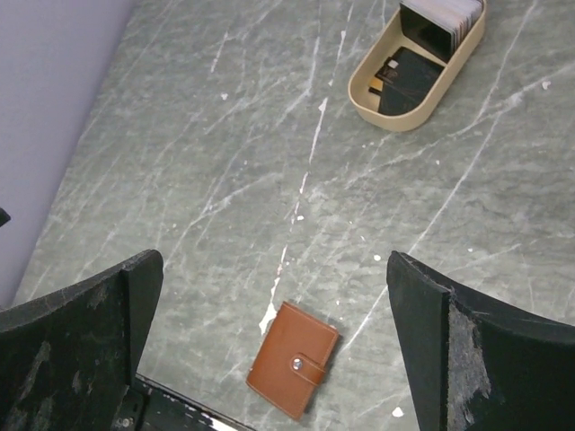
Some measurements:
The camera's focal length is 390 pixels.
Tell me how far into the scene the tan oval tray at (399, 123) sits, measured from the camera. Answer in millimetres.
about 461 millimetres

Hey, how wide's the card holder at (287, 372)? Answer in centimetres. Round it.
about 8 centimetres

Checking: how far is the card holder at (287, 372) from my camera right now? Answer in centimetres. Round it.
about 43 centimetres

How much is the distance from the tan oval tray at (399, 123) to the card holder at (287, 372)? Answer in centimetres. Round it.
about 31 centimetres

